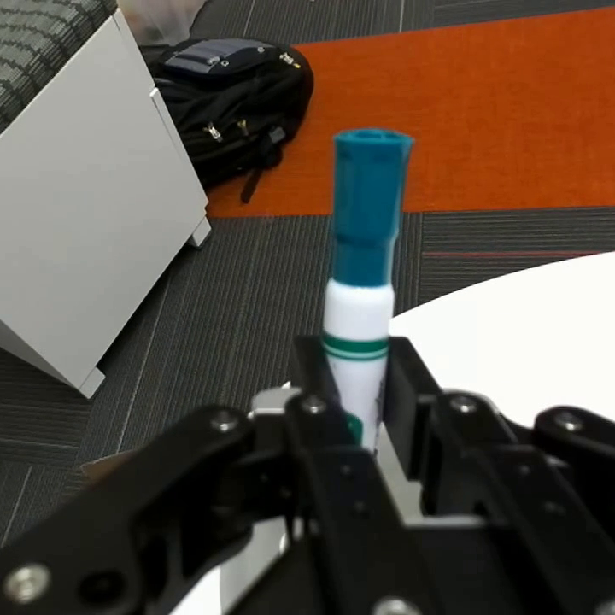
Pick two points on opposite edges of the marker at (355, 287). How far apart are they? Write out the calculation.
True size ≈ 1.6 cm
Opposite edges: (327, 284), (393, 292)
Apparent size = sqrt((393 - 327)^2 + (292 - 284)^2) = 66 px
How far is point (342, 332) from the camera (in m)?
0.152
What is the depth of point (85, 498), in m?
0.098
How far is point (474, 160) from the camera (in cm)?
123.4
